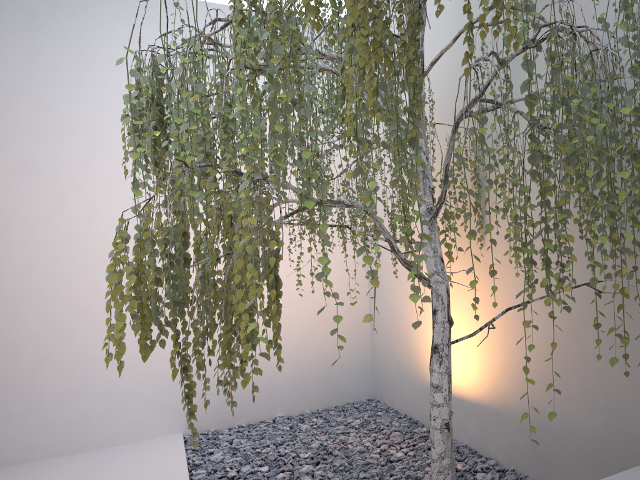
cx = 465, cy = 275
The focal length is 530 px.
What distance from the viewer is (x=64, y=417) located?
11.5ft

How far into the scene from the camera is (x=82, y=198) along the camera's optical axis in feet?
11.7

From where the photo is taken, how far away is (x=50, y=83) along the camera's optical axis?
3485 mm

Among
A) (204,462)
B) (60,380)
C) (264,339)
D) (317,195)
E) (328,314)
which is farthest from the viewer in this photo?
(328,314)

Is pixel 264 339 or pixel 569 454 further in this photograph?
pixel 569 454

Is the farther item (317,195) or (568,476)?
(568,476)

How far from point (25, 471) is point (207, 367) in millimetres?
1159

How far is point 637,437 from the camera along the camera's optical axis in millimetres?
2029

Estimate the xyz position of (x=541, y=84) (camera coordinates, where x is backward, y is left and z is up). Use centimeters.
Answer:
(-241, -32, 88)

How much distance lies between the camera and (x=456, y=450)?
314 cm

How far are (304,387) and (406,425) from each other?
109 cm

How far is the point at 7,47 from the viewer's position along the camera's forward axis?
133 inches

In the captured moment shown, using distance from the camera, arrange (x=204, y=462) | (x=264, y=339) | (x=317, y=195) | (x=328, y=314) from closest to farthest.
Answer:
(x=264, y=339), (x=317, y=195), (x=204, y=462), (x=328, y=314)

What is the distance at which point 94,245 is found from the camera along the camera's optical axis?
3596 millimetres

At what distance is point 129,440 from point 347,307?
1783mm

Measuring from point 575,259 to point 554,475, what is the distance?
5.07ft

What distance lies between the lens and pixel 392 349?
13.7 ft

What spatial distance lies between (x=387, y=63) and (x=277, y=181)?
0.41 meters

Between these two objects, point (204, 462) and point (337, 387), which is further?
point (337, 387)

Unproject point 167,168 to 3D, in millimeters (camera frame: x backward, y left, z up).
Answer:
(-2012, 1157, 410)

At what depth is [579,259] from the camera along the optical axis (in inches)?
88.7

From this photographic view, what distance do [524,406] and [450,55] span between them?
2.06 meters

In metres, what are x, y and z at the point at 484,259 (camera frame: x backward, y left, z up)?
(-2.92, -0.09, 0.09)
